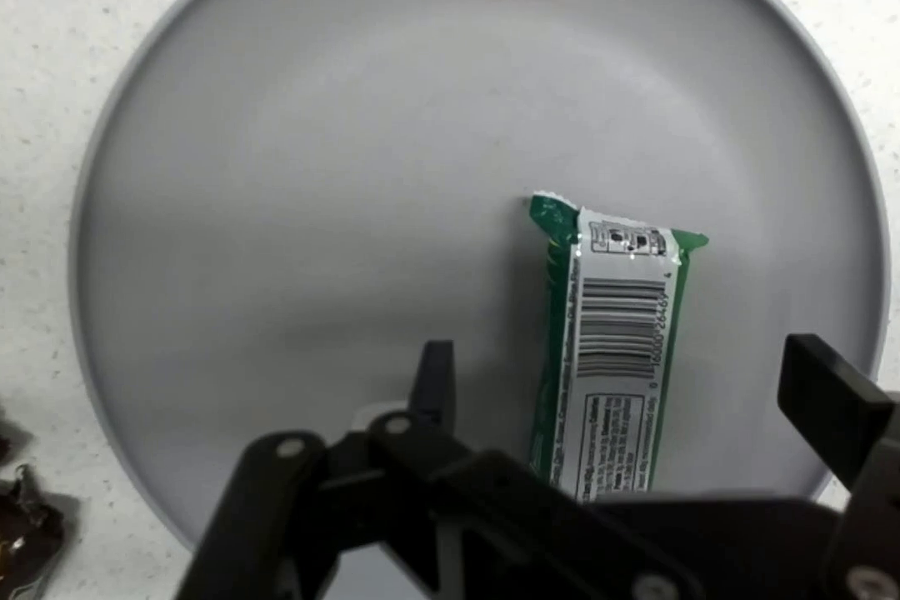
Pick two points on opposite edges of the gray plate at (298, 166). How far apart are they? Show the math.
Physical size ≈ 26.0 cm
Edge pixels: (70, 282), (883, 218)
Apparent size = sqrt((883 - 70)^2 + (282 - 218)^2) = 816 px
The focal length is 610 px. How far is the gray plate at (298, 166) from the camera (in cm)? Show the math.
Depth = focal length * physical size / apparent size = 610 * 26.0 / 816 = 19.4 cm
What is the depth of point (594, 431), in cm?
19.6
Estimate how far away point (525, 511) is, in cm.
8.4
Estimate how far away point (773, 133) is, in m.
0.20
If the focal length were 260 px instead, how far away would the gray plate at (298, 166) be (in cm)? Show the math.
Depth = focal length * physical size / apparent size = 260 * 26.0 / 816 = 8.3 cm
